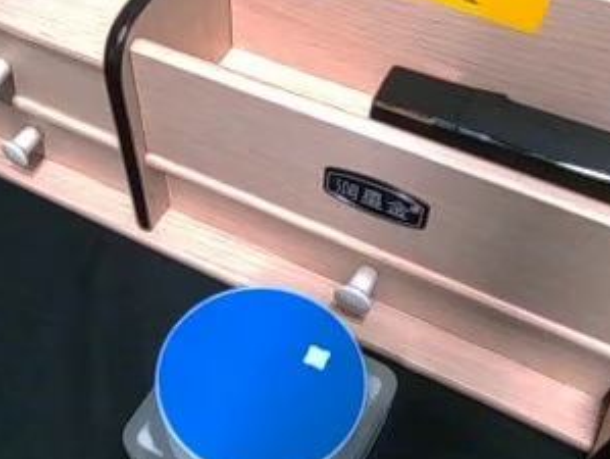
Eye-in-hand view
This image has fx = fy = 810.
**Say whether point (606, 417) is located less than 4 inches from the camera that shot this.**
No

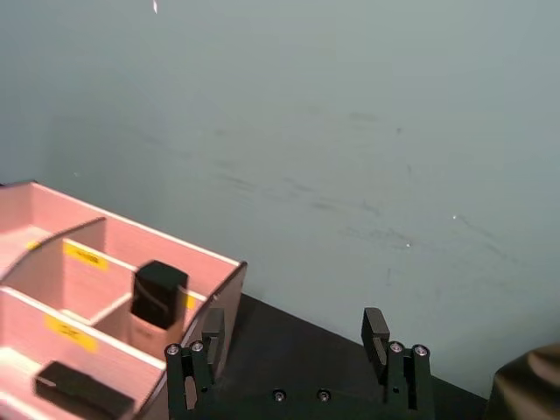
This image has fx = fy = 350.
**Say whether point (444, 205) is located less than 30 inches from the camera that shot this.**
Yes

